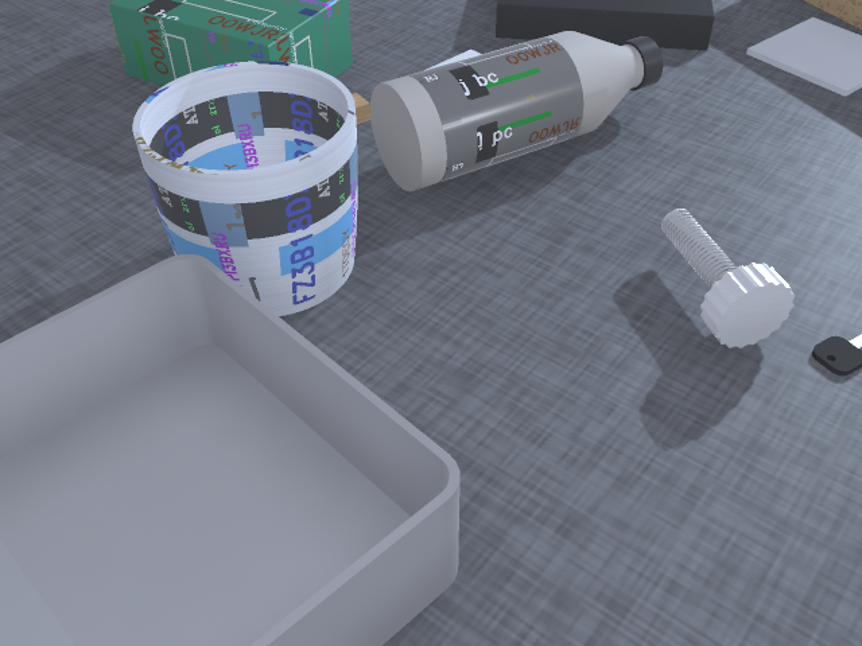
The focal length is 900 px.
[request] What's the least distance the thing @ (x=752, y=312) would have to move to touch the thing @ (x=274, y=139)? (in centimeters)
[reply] 15
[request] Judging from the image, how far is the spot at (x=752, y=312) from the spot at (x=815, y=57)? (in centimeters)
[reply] 30
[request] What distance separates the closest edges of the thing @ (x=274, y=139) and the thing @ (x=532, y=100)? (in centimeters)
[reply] 4
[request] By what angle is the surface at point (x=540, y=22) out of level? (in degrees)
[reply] 90
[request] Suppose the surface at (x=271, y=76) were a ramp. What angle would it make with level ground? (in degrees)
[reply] 89
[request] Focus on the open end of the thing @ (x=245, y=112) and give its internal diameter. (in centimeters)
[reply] 9
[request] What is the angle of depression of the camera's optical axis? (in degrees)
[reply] 43
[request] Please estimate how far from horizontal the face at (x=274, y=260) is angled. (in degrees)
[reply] 85
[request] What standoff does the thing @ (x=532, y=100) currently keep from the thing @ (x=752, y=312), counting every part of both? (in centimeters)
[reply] 9
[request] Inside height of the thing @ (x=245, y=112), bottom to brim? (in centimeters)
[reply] 8
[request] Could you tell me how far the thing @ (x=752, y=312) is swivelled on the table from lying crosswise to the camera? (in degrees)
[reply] 73
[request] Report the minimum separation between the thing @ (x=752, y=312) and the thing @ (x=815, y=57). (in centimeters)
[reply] 21
